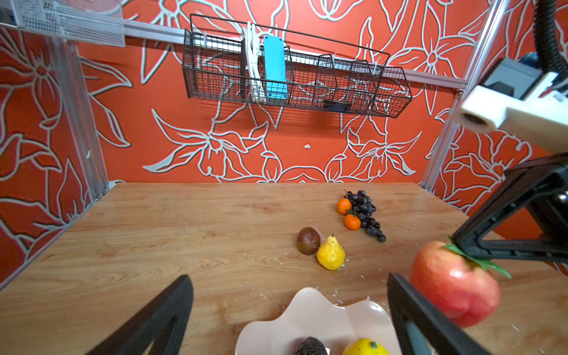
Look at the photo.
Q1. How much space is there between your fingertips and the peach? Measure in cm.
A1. The peach is located 15.1 cm from the end effector's fingertips.

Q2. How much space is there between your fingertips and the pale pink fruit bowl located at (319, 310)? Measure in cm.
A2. The pale pink fruit bowl is located 23.4 cm from the end effector's fingertips.

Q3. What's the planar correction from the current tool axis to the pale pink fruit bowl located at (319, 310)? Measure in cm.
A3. Aligning the claw with the pale pink fruit bowl located at (319, 310) in gripper coordinates takes 4.6 cm to the right and 20.3 cm down.

